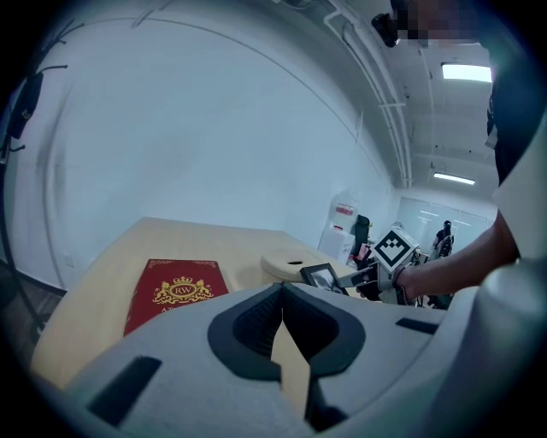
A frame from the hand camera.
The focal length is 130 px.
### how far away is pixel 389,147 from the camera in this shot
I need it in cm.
250.6 centimetres

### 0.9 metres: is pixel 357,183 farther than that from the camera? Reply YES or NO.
YES

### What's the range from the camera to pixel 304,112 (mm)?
949 millimetres

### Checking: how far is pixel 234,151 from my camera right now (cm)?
75.1 centimetres

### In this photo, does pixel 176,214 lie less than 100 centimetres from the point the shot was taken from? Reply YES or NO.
YES

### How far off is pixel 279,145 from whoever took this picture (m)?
0.915 metres

